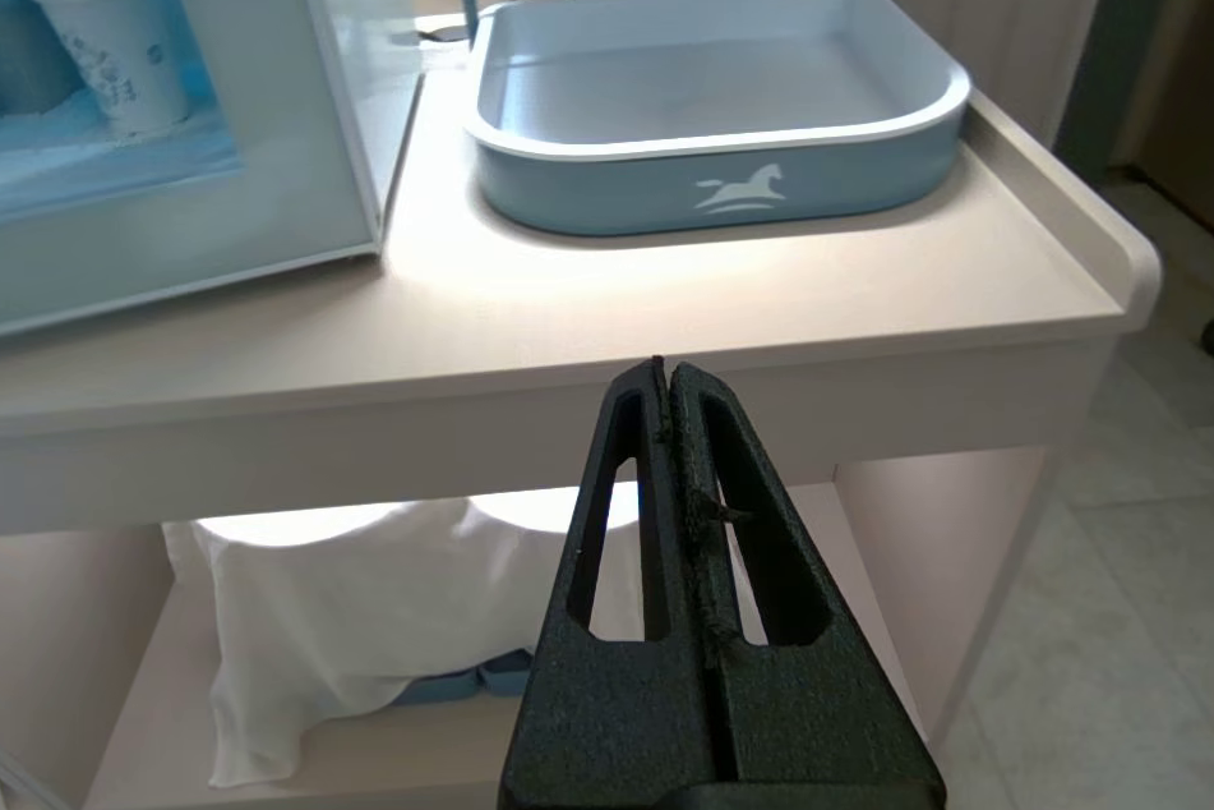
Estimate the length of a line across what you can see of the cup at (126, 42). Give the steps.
True size ≈ 6.4 cm
Edges: (73, 59), (168, 30)
Size in pixels = √((168 - 73)² + (59 - 30)²) = 99 px
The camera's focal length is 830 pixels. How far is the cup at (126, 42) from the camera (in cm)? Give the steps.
Depth = focal length × true size / size in pixels = 830 × 6.4 / 99 = 53.7 cm
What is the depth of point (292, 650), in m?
0.75
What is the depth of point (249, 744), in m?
0.79
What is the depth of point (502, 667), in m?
0.81
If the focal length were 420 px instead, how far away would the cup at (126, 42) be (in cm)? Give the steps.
Depth = focal length × true size / size in pixels = 420 × 6.4 / 99 = 27.2 cm
